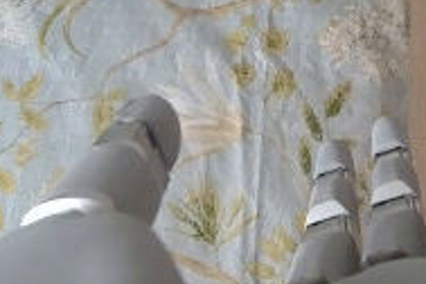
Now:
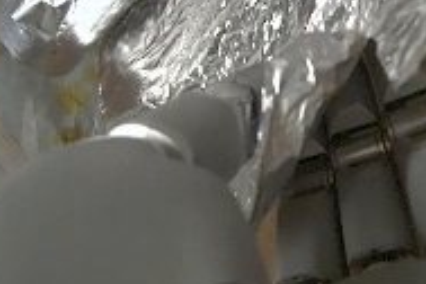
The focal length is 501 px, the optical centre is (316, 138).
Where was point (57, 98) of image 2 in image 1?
[225, 43]
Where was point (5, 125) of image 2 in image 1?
[194, 70]
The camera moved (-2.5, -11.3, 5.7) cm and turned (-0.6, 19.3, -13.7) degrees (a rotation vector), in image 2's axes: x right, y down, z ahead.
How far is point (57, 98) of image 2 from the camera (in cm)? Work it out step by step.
Same point in image 1: (225, 43)
Lens distortion: small, but non-square pixels can throw off triangulation
Depth by eye ≈ 44.0 cm
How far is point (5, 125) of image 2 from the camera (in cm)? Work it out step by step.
Same point in image 1: (194, 70)
Lens distortion: small, but non-square pixels can throw off triangulation
Depth by eye ≈ 41.3 cm
